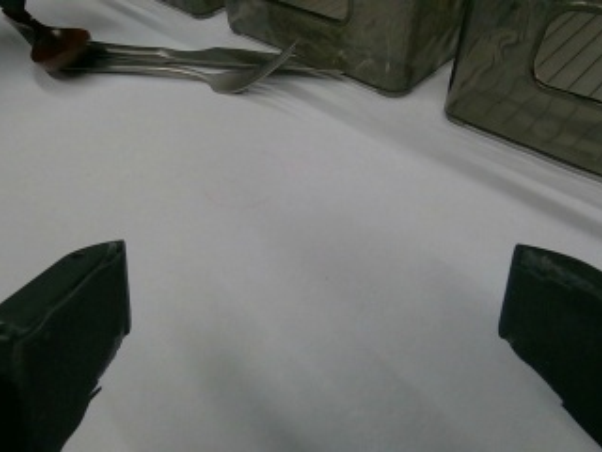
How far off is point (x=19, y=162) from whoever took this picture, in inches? Around 8.3 in.
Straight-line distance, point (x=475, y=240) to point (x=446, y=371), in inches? I get 2.1 in.
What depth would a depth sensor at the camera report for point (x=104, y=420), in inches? That's 4.8 in.
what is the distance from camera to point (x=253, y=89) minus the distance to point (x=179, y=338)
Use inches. Point (x=253, y=89) is 3.9 in farther back.
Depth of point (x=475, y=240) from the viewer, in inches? Maybe 6.2 in.
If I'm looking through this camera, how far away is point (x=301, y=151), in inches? The camera is 7.8 in from point (x=301, y=151).
